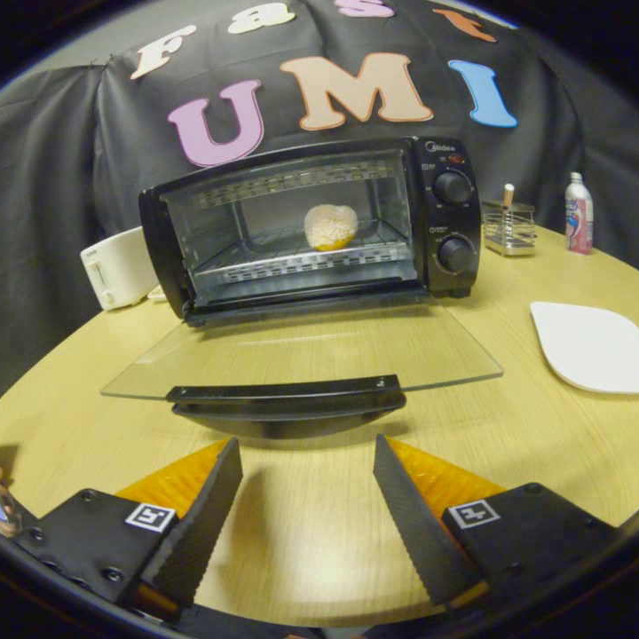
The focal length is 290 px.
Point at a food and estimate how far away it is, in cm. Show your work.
Pixel: (329, 220)
Opposite edges: (304, 227), (356, 227)
Apparent size = 356 − 304 = 52 px
Physical size ≈ 5.2 cm
Distance = focal length × physical size / apparent size = 290 × 5.2 / 52 = 29.0 cm
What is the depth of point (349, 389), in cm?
14.9
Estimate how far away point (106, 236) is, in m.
0.752
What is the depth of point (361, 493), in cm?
13.8
